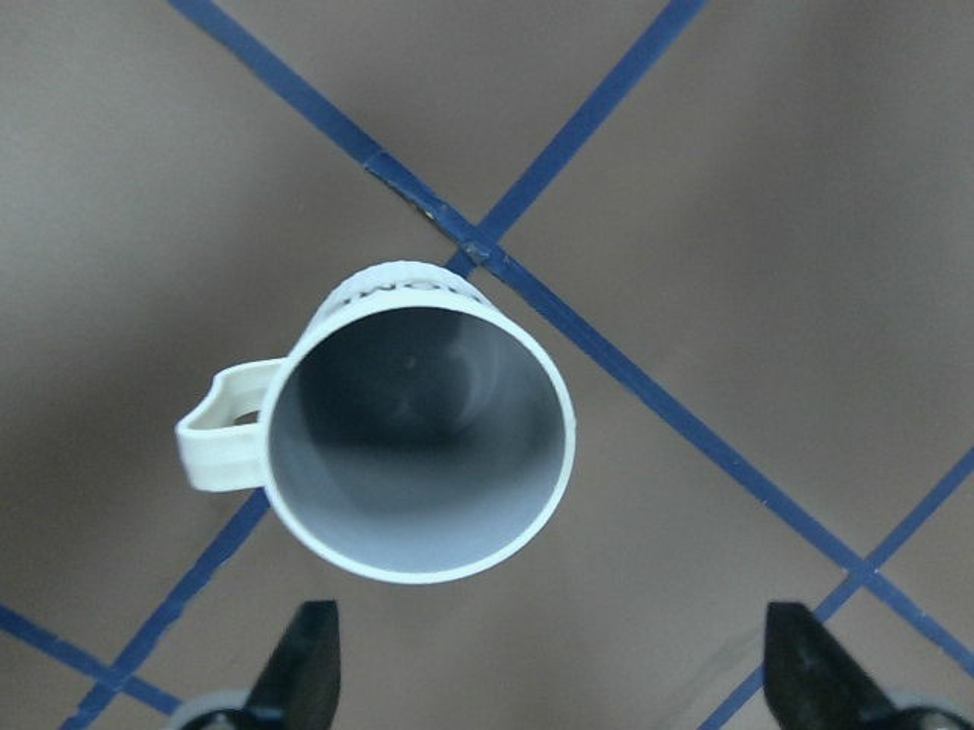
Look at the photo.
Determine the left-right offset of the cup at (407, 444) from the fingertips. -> Close to 47 millimetres to the left.
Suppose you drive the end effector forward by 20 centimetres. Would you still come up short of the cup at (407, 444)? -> No.
